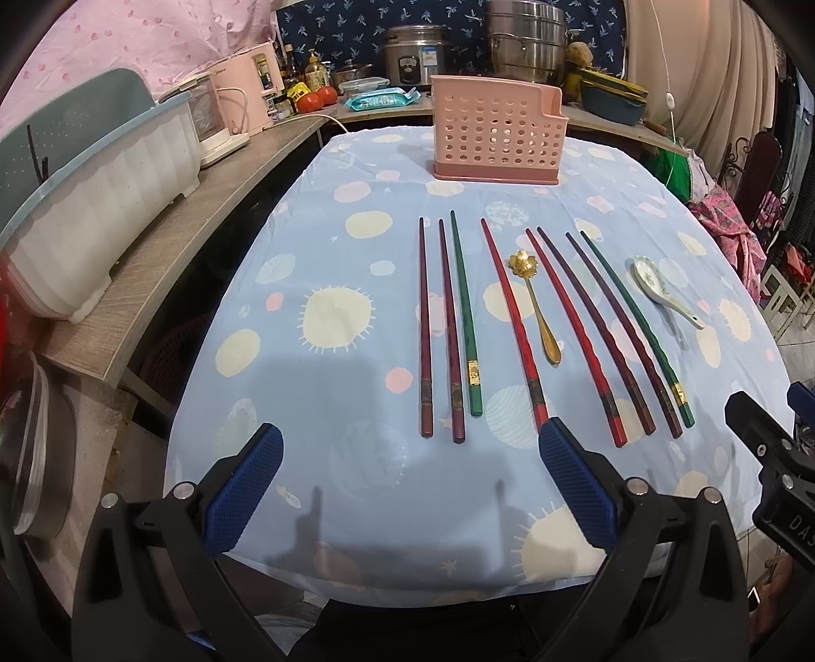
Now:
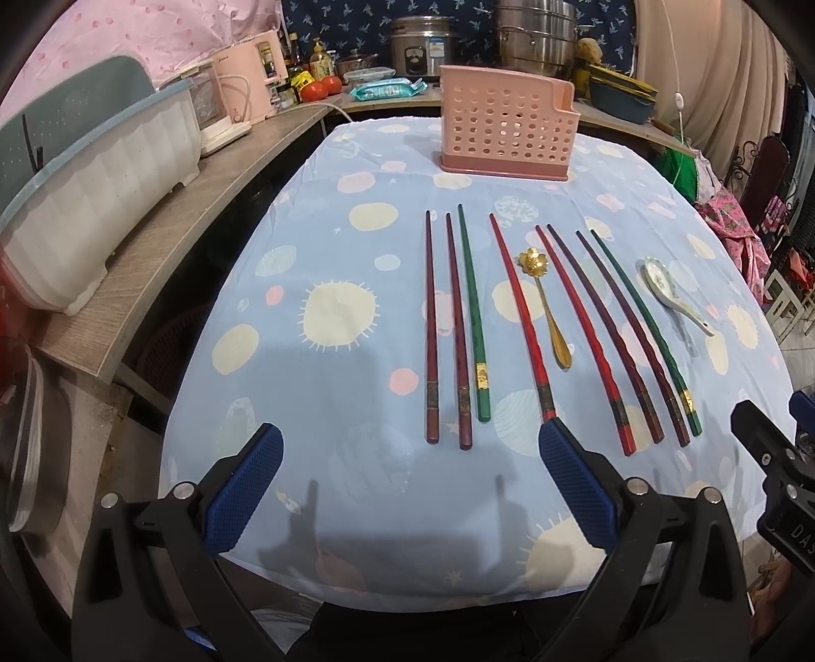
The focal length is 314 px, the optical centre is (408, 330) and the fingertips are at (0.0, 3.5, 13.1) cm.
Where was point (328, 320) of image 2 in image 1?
[326, 324]
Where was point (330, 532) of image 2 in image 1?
[329, 525]
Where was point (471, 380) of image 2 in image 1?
[463, 377]
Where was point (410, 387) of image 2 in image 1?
[405, 385]
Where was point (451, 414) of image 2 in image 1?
[444, 409]
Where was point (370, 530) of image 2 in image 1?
[367, 523]
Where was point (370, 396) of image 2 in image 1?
[366, 395]
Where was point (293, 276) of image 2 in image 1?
[292, 283]
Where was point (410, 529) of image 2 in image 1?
[406, 521]
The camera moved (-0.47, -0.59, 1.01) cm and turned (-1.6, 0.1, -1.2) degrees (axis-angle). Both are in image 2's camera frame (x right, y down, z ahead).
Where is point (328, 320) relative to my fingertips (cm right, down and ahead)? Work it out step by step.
In image 1: (326, 324)
Lens distortion: small
With the camera's turn undone = (326, 324) rotated by (1.6, -0.1, 1.2) degrees = (326, 313)
Disparity in y = 313 - 320 = -7 px, too small to triangulate
Estimated depth ~ 24.1 cm
Right of the camera ~ -6.3 cm
Down from the camera ~ -0.8 cm
From the fingertips = (right, down, depth) - fingertips = (-6.3, -0.8, 24.1) - (0.0, 3.5, 13.1) = (-6.3, -4.3, 11.0) cm
Between the fingers? no
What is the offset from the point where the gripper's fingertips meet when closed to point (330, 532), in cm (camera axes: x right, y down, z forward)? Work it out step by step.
In image 1: (329, 525)
Lens distortion: too large to triangulate
Estimated depth ~ 15.1 cm
Right of the camera ~ -4.5 cm
Down from the camera ~ 11.8 cm
From the fingertips = (right, down, depth) - fingertips = (-4.5, 11.8, 15.1) - (0.0, 3.5, 13.1) = (-4.5, 8.3, 2.0) cm
Between the fingers? no
